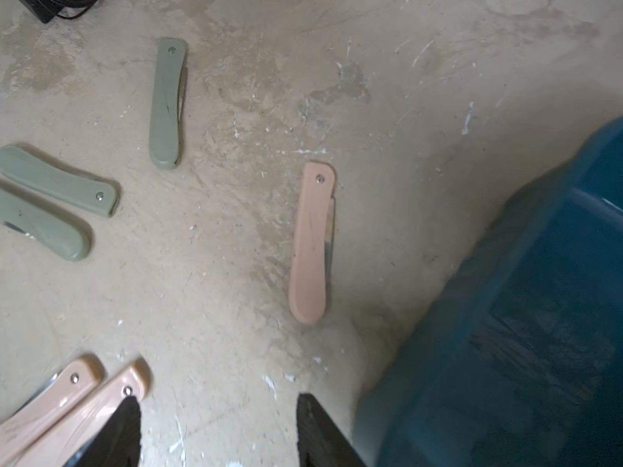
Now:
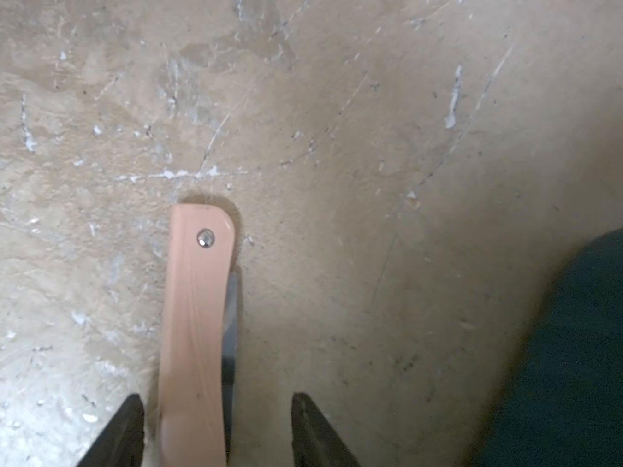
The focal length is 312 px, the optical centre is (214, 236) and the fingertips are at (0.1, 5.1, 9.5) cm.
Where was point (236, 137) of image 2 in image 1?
[336, 135]
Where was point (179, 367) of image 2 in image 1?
[304, 236]
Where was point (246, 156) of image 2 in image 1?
[341, 144]
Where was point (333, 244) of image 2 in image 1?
[389, 191]
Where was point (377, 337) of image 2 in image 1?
[413, 242]
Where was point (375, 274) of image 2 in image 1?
[413, 209]
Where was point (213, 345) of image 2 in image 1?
[321, 229]
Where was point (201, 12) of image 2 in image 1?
[321, 75]
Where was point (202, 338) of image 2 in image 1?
[316, 225]
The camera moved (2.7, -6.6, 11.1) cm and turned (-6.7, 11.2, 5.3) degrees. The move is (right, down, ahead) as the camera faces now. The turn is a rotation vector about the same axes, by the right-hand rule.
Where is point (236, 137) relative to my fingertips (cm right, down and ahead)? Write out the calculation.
Same point in image 1: (336, 135)
Lens distortion: small, but non-square pixels can throw off triangulation
Estimated depth ≈ 11.4 cm
Right of the camera ≈ 0.8 cm
Down from the camera ≈ -3.4 cm
Offset = (right, down, depth) - fingertips = (0.8, -3.4, 11.4) - (0.1, 5.1, 9.5) = (0.7, -8.5, 1.9) cm
Between the fingers? no
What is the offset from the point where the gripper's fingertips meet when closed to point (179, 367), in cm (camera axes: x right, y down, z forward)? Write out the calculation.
Same point in image 1: (304, 236)
Lens distortion: small
Without the rotation = (304, 236) rotated by (6.7, -11.2, -5.3) degrees = (239, 195)
Disparity in y = 195 - 367 = -172 px
Pixels from centre = 195 - 236 = -41 px
Depth = (focal length × move down - pixels from centre × move ahead) / disparity = (312 × (-6.6) - (-41) × 11.1) / (-172) = (-2059.2 - (-455.1)) / (-172) = -1604.1 / (-172) = 9.3 cm
Right of the camera ≈ -1.1 cm
Down from the camera ≈ 3.6 cm
Offset = (right, down, depth) - fingertips = (-1.1, 3.6, 9.3) - (0.1, 5.1, 9.5) = (-1.2, -1.5, -0.2) cm
Between the fingers? maybe
